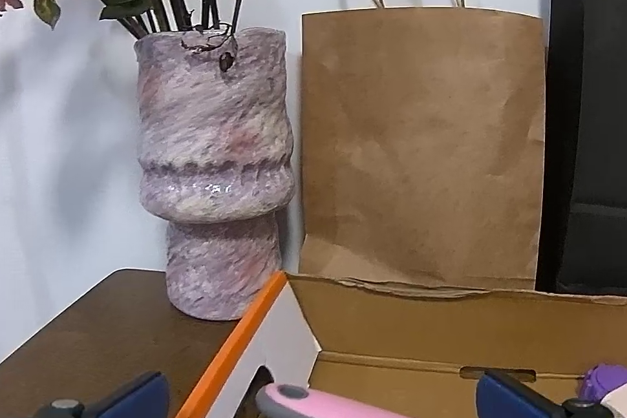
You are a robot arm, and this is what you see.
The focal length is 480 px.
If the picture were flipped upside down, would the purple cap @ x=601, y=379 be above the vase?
yes
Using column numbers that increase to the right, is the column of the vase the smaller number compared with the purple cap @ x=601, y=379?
yes
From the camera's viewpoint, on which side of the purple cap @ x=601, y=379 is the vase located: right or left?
left
